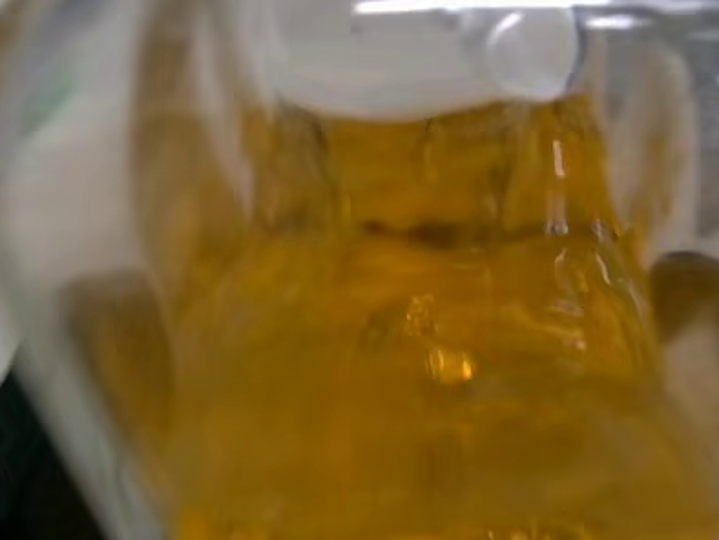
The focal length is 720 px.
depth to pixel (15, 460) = 0.06 m
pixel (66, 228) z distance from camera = 0.11 m
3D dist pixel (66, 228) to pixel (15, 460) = 0.06 m
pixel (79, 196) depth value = 0.12 m
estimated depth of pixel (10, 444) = 0.06 m
